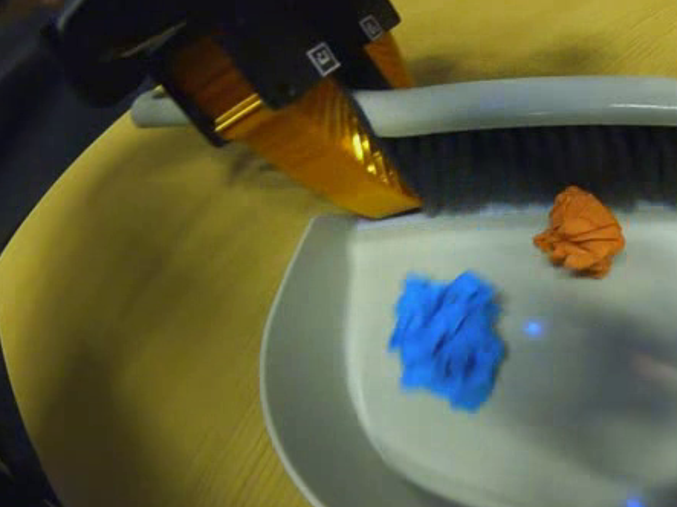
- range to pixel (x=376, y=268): 21 cm
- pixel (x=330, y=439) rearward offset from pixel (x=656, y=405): 3 cm
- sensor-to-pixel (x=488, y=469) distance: 14 cm
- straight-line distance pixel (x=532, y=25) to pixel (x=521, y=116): 25 cm
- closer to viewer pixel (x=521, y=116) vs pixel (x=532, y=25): pixel (x=521, y=116)
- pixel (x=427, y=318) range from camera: 18 cm
